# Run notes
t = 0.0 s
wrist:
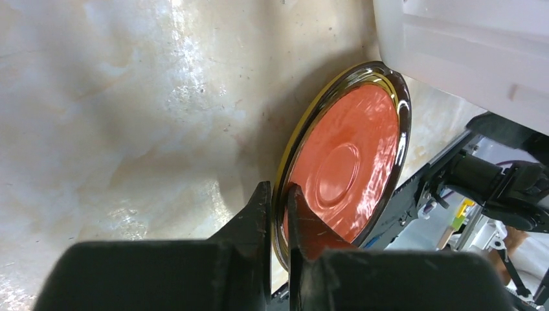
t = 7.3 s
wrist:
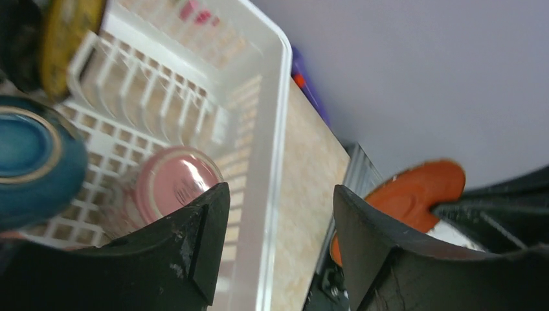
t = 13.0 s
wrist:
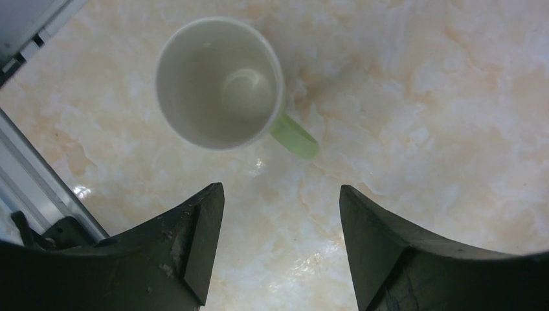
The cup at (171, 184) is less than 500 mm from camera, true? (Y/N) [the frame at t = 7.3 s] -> Y
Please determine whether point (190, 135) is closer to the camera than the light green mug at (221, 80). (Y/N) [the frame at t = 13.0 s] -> Y
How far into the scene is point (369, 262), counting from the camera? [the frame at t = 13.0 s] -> 97 mm
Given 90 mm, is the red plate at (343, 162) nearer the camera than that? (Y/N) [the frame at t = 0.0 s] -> N
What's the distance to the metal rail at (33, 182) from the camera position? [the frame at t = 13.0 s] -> 300 mm
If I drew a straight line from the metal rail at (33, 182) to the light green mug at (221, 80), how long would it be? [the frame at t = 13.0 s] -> 237 mm
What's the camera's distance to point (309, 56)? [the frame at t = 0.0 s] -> 146 mm
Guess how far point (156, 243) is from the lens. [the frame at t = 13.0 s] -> 72 mm
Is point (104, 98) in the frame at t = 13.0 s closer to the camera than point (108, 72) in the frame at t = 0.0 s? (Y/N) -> N
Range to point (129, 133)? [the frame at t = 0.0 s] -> 103 mm
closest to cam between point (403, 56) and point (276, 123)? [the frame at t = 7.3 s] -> Point (276, 123)
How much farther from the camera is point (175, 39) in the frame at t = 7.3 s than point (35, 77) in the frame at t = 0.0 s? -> 324 mm
